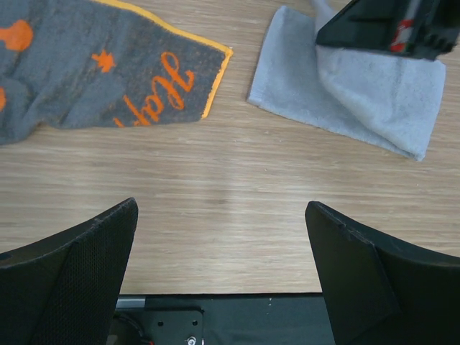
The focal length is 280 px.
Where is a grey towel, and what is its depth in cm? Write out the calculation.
Position in the image: (377, 100)
Edge pixels: (263, 45), (440, 102)
Size in pixels = sqrt((440 - 263)**2 + (102 - 45)**2) = 186 px
Physical size ~ 25.2 cm
Distance from the camera = focal length * physical size / size in pixels = 280 * 25.2 / 186 = 37.9 cm
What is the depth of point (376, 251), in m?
0.08
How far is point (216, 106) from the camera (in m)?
0.35
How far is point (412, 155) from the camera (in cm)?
37.8
